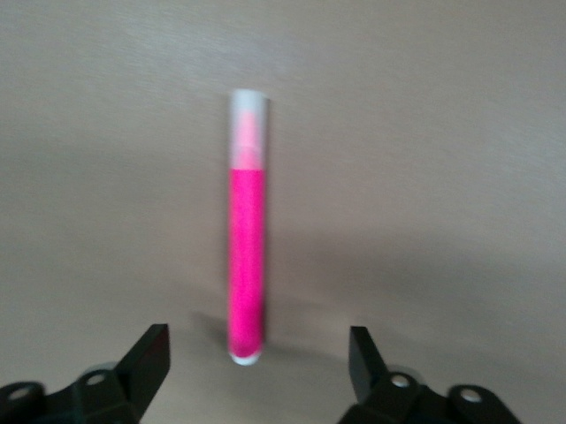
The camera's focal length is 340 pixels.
Q1. Give me the range from the camera to the magenta pen located at (247, 257). Answer in a sentence.
A1. The magenta pen located at (247, 257) appears at a camera distance of 162 mm.

Q2. From where this photo was taken, how far away is pixel (210, 338)? Answer in a sentence.
A2. Judging by eye, pixel (210, 338) is 179 mm from the camera.

Q3. what is distance of pixel (31, 194) to the camera
Answer in a sentence.
A3. The camera sees pixel (31, 194) at a depth of 176 mm.

